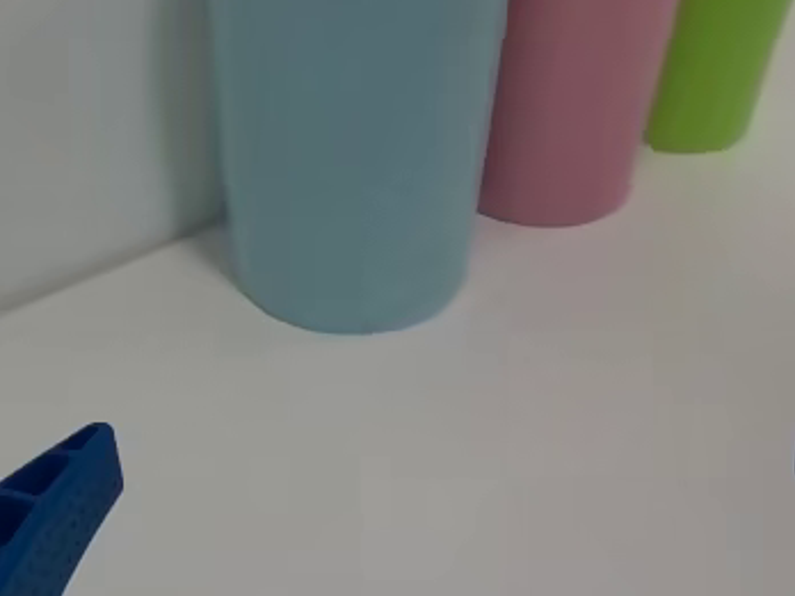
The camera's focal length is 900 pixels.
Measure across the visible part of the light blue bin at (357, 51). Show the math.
Real size ≈ 13.9 cm
Edge pixels: (219, 84), (486, 114)
Size in pixels = √((486 − 219)² + (114 − 84)²) = 269 px
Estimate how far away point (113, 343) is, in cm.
49.2
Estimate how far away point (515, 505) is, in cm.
42.8
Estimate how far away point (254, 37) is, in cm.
42.1
